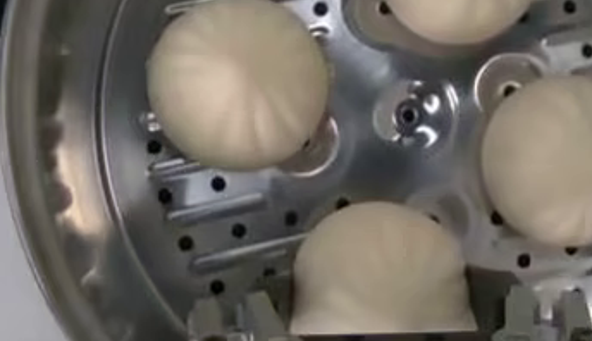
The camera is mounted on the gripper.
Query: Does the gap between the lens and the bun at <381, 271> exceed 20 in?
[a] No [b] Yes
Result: [a]
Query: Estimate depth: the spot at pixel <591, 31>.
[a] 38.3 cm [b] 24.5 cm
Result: [b]
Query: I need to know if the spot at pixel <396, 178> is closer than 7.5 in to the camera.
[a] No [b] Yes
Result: [a]
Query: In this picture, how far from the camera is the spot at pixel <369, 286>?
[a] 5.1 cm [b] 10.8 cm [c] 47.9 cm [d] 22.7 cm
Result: [d]
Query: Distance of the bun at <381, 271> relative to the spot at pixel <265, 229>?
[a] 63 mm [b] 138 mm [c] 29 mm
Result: [a]
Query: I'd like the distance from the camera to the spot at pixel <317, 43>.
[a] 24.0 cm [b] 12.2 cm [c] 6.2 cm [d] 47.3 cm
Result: [a]
